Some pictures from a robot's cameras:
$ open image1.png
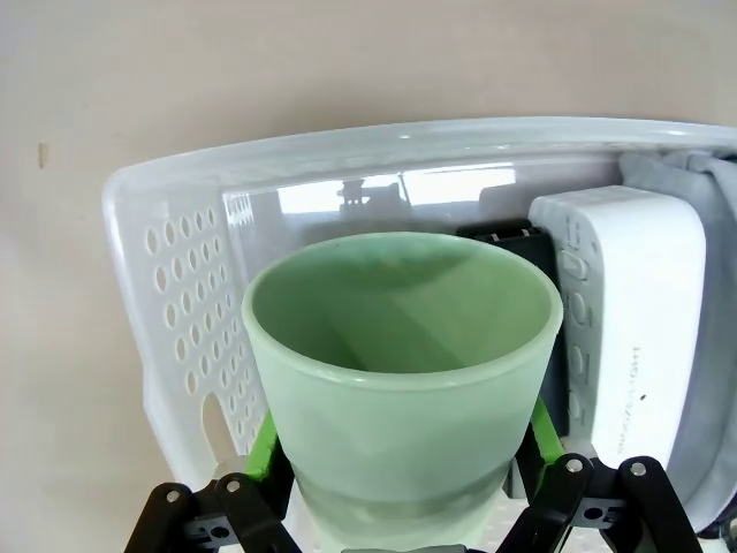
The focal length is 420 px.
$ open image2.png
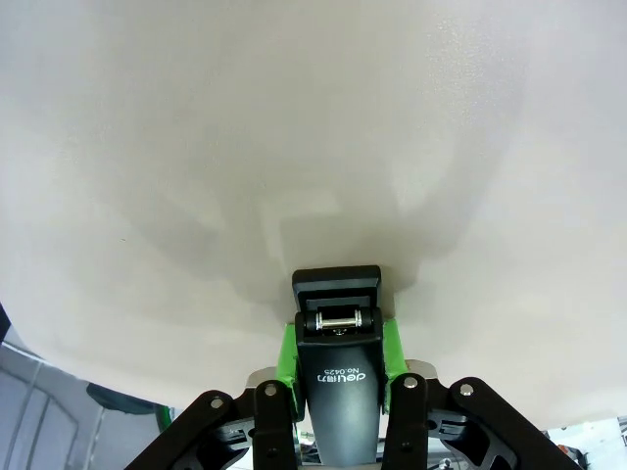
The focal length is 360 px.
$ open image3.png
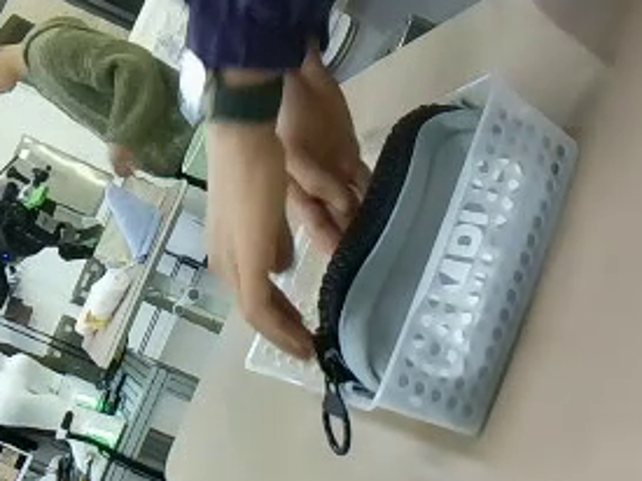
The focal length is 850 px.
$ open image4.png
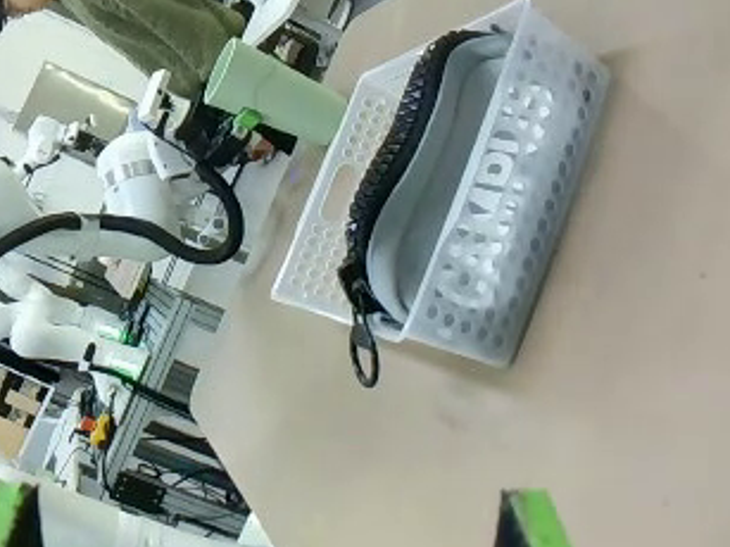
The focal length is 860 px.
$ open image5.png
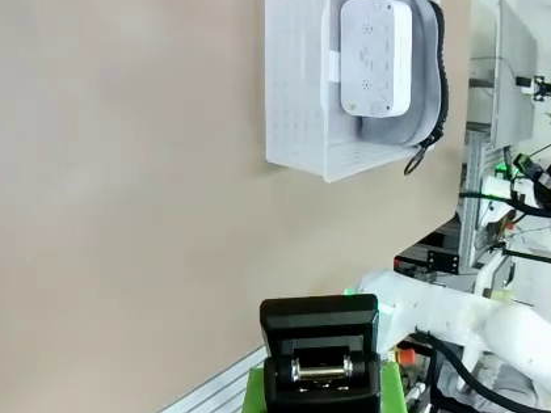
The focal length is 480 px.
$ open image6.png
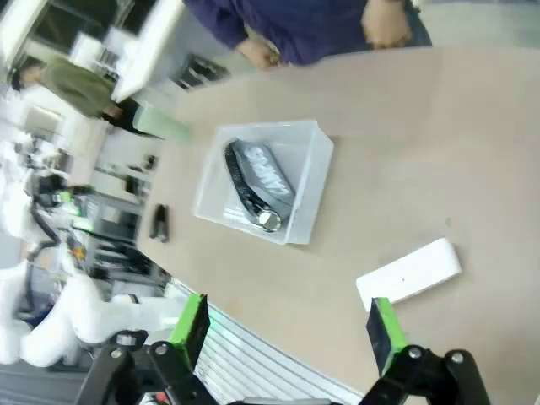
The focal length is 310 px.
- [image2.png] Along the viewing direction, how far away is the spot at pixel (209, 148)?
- The depth of the spot at pixel (209, 148) is 10.1cm.
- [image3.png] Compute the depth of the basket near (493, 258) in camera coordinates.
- Relative to the camera, the basket near (493, 258) sits at a depth of 48.5cm.
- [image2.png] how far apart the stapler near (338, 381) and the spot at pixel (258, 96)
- The distance separating the stapler near (338, 381) and the spot at pixel (258, 96) is roughly 9.8cm.
